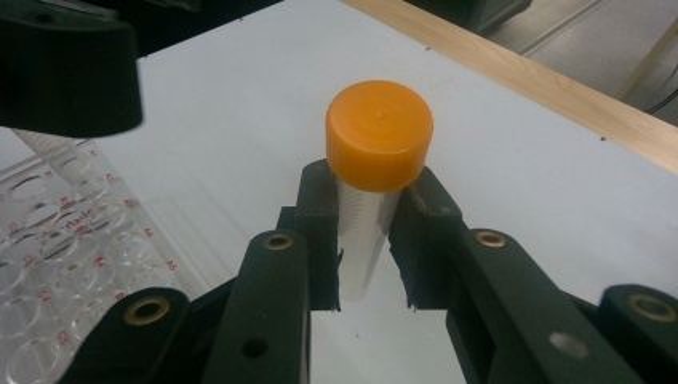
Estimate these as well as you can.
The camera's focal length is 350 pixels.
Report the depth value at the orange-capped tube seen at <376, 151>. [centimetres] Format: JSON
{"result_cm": 5.7}
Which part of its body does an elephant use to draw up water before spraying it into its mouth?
Its trunk.
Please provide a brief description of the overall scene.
A dark robotic gripper holds a translucent tube with a screw-on style cap above a pale work surface. A clear rack with round openings and red markings stands at the left. A light wooden edge borders the surface, with the floor visible beyond it.
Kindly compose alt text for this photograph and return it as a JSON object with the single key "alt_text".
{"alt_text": "A black gripper holding a capped tube over a white surface, with a clear rack at the left."}
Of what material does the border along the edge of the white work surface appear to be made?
The border appears to be made of light-coloured wood.
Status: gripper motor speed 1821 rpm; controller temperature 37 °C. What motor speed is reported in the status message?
The reported motor speed is 1821 rpm.
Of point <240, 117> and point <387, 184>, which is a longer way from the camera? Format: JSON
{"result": "point <240, 117>"}
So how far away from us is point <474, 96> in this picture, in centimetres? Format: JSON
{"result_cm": 34.7}
